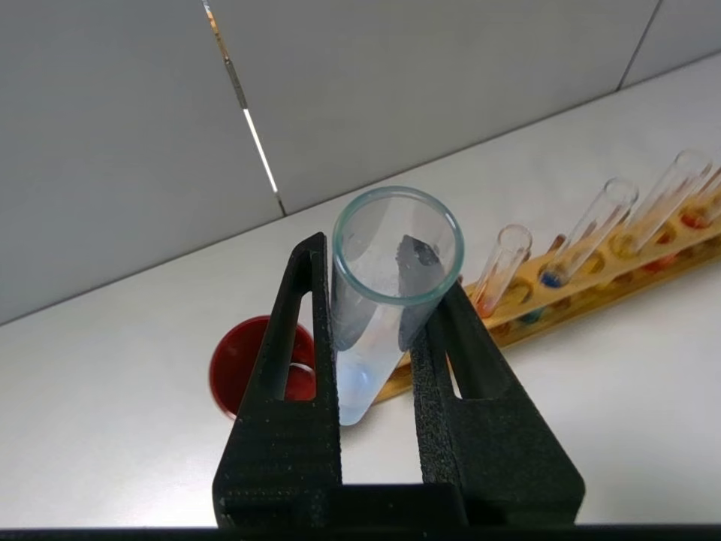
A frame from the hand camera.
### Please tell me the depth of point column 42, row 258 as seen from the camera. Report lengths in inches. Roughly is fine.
Roughly 17 inches.

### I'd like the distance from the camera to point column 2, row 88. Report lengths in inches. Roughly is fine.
Roughly 12 inches.

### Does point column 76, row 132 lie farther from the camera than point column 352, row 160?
No.

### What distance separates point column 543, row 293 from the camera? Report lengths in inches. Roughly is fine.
Roughly 14 inches.

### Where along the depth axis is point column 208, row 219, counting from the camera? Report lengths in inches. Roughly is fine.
Roughly 19 inches.

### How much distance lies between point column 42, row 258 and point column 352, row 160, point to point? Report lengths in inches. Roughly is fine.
Roughly 13 inches.

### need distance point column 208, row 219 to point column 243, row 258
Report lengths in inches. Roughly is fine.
Roughly 2 inches.

